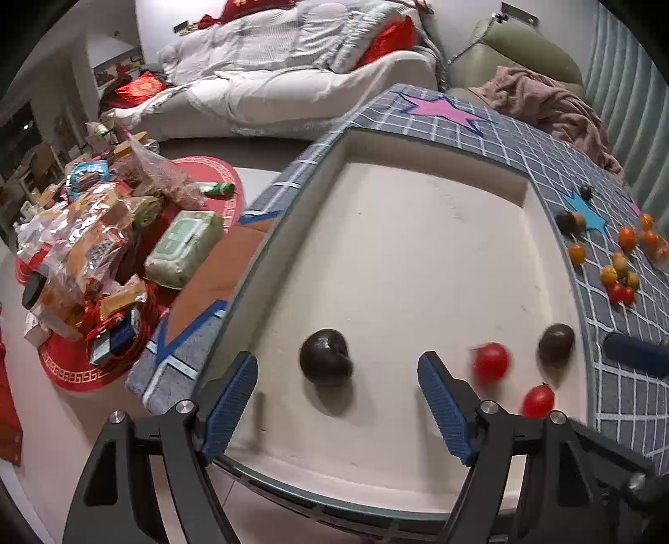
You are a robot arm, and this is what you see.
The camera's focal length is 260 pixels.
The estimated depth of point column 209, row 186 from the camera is 54.1 centimeters.
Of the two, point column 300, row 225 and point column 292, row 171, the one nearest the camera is point column 300, row 225.
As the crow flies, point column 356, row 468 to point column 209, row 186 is 63.5 centimeters.
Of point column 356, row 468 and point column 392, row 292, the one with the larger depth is point column 392, row 292.
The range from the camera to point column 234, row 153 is 128.5 centimeters.
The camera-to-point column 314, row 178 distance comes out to 18.2 centimeters.
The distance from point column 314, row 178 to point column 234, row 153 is 142.9 centimeters.
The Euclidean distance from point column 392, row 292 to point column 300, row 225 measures 7.8 centimeters.
